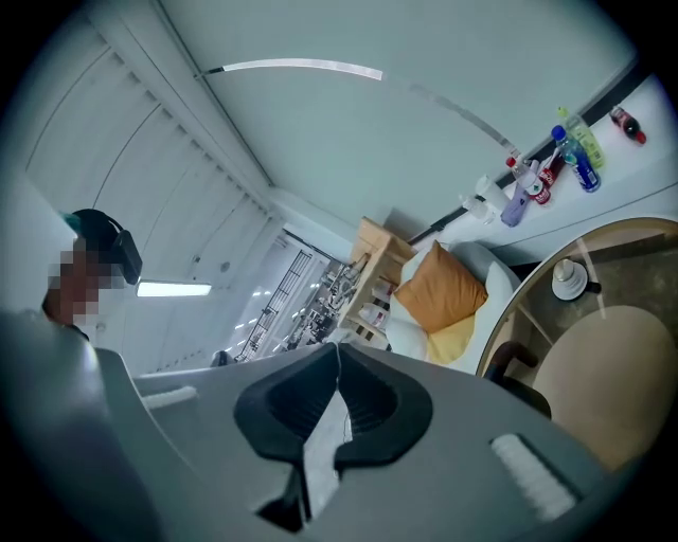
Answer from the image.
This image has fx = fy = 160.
Input: i need the depth for the spot at [314, 224]
Output: Its depth is about 2.28 m.
Input: Quick one: the spot at [261, 327] nearer the lens than the spot at [273, 190]? Reply YES or NO.
Output: NO
Input: I want to know how far the spot at [202, 284] is from the camera.
Output: Somewhere near 1.93 m.
Input: Of the spot at [300, 154] and the spot at [341, 125], which has the smaller depth?
Output: The closer one is the spot at [341, 125].
Input: Need depth of the spot at [248, 159] from the camera.
Output: Close to 1.60 m.
